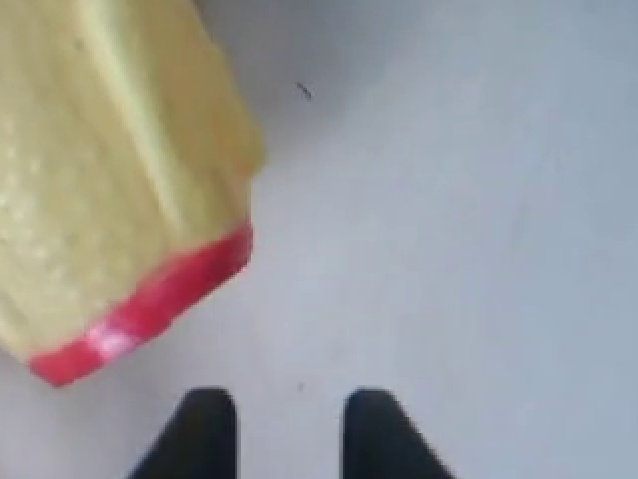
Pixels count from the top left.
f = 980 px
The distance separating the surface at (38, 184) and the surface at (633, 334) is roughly 156 mm.
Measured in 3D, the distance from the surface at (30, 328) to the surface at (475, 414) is 122 mm.
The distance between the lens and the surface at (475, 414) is 250 mm.
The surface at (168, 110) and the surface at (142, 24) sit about 15 mm from each other.
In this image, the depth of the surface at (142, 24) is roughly 164 mm.
